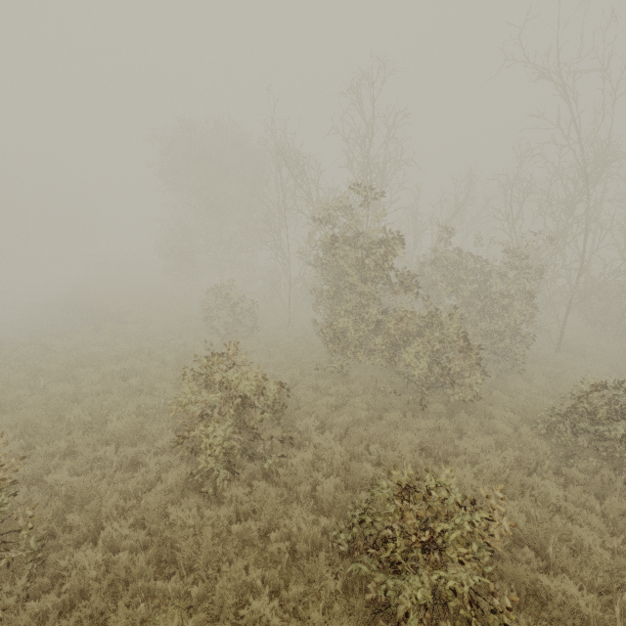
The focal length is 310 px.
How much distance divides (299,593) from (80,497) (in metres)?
4.17

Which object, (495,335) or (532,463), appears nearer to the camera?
(532,463)

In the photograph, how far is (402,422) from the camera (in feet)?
26.9

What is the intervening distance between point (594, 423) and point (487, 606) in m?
5.24

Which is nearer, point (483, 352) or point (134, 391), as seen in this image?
point (134, 391)

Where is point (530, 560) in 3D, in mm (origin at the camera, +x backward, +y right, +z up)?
(-4914, 3417, -3893)

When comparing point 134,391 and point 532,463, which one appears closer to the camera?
point 532,463

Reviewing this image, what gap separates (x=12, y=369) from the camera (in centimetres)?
1111

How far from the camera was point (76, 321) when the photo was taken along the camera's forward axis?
18.4 metres

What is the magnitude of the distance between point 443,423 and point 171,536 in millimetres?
7448

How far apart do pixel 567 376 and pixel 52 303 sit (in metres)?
31.1

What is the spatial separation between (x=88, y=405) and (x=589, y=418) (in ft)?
40.9

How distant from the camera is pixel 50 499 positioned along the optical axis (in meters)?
5.41

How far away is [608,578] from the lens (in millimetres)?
4578

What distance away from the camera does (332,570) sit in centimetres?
443

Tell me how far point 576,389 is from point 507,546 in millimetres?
4778

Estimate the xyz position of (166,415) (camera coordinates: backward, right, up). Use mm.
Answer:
(-8438, -3942, -2755)

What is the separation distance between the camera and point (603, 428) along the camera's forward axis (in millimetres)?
6766

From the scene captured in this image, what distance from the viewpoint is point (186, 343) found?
45.3 feet

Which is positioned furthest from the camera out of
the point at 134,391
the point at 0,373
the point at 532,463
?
the point at 0,373

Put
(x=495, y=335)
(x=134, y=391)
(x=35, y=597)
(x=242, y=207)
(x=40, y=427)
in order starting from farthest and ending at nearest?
(x=242, y=207)
(x=495, y=335)
(x=134, y=391)
(x=40, y=427)
(x=35, y=597)

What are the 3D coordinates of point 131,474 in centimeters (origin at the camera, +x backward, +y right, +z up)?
(-644, -373, -333)
